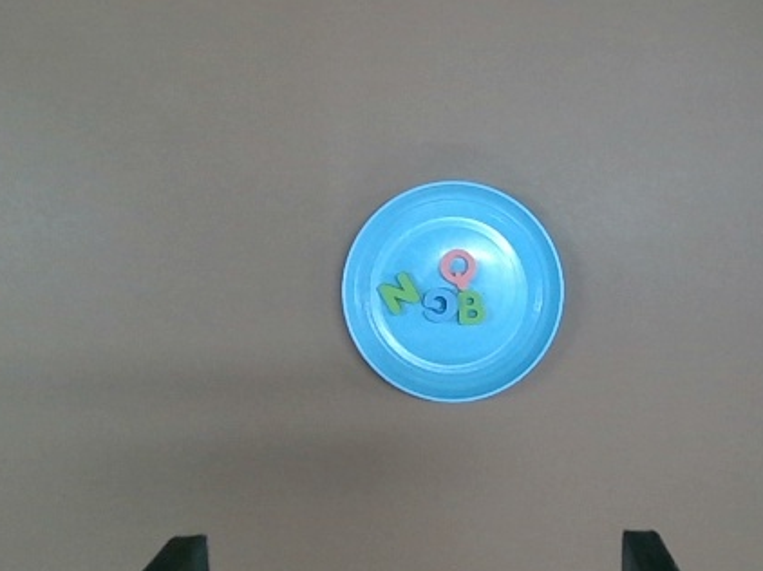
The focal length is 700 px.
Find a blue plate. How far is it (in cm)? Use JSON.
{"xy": [404, 351], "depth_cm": 64.0}
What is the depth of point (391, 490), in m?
0.653
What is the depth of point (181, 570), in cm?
13.4
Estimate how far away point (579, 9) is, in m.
0.641
